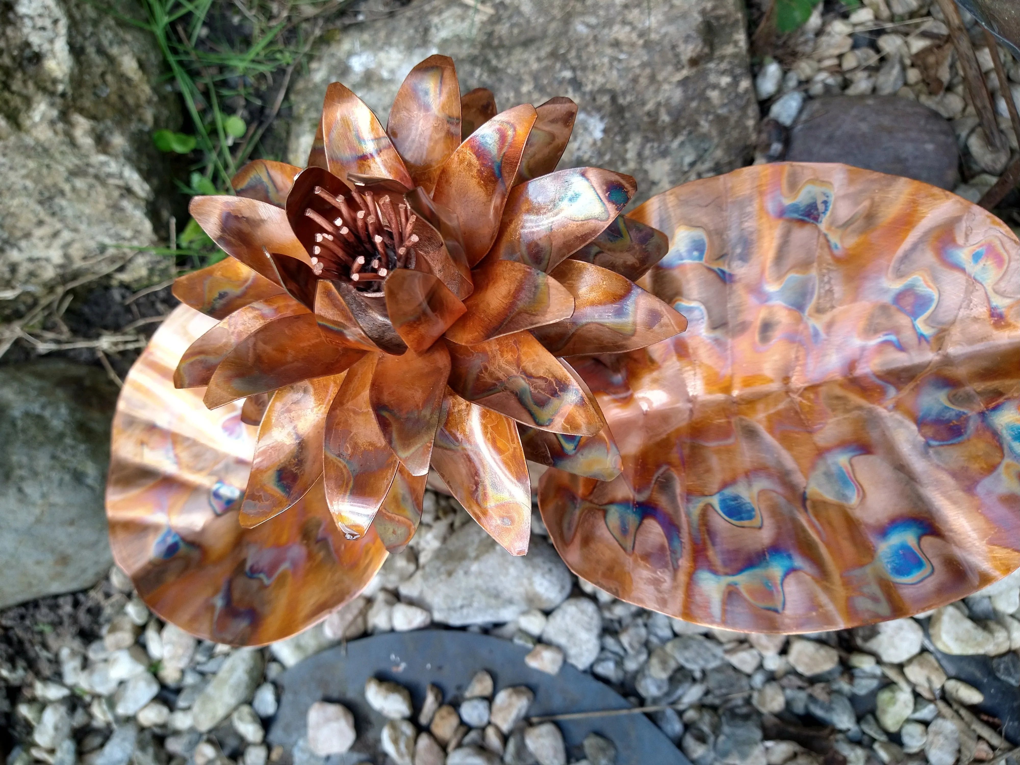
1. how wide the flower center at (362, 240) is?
3.6 cm
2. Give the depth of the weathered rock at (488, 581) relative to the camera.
44.9 cm
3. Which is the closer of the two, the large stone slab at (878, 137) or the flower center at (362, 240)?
the flower center
